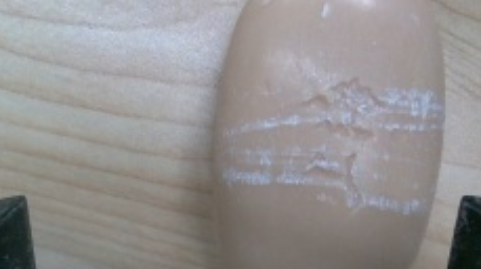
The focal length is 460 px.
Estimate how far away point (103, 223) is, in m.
0.134
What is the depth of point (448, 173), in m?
0.136
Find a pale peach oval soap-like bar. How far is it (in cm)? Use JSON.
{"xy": [332, 101], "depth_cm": 10.7}
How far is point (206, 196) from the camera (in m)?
0.134
